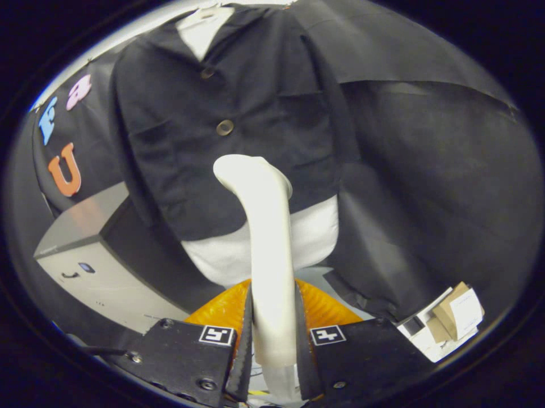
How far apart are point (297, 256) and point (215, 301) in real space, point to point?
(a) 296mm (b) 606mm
(a)

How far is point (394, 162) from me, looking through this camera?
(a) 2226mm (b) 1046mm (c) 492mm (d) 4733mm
(c)

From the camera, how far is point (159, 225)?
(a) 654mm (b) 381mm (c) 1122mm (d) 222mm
(b)

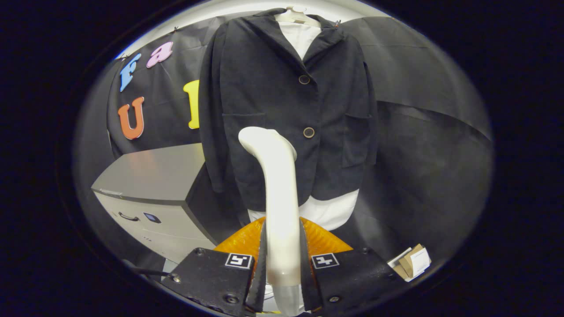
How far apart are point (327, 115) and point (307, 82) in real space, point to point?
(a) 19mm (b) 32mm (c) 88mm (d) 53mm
(c)

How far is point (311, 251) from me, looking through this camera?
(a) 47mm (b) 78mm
(b)

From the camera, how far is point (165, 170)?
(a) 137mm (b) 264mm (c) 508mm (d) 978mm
(b)

